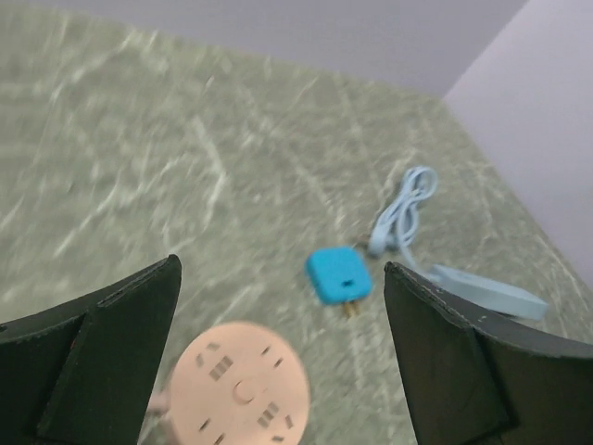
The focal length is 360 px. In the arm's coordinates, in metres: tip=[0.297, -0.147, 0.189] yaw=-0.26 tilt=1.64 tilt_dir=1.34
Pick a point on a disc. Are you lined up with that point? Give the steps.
Disc: pixel (237, 388)
Going straight down, the gripper lands at: (199, 381)
Gap right in the image ~ 0.027 m
Gap up in the image ~ 0.000 m
Image right, in the arm's axes = (cos(yaw), sin(yaw)) = (cos(-0.26), sin(-0.26)) = (0.966, -0.257)
Image up, in the arm's axes = (-sin(yaw), cos(yaw)) = (0.257, 0.966)
Move = gap right * image right + gap up * image up = 0.027 * (0.966, -0.257) + 0.000 * (0.257, 0.966) = (0.026, -0.007) m
New position = tip + move = (0.297, -0.147) + (0.026, -0.007) = (0.323, -0.154) m
Distance to move = sqrt(0.026**2 + (-0.007)**2) = 0.027 m
Lined up (within 0.02 m)? 0.027 >= 0.02, so no
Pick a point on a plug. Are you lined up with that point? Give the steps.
Plug: pixel (495, 296)
Going straight down, the gripper lands at: (199, 381)
Gap right in the image ~ 0.324 m
Gap up in the image ~ 0.149 m
Image right, in the arm's axes = (cos(yaw), sin(yaw)) = (cos(-0.26), sin(-0.26)) = (0.966, -0.257)
Image up, in the arm's axes = (-sin(yaw), cos(yaw)) = (0.257, 0.966)
Move = gap right * image right + gap up * image up = 0.324 * (0.966, -0.257) + 0.149 * (0.257, 0.966) = (0.351, 0.061) m
New position = tip + move = (0.297, -0.147) + (0.351, 0.061) = (0.648, -0.086) m
Distance to move = sqrt(0.351**2 + 0.061**2) = 0.356 m
Lined up (within 0.02 m)? 0.356 >= 0.02, so no
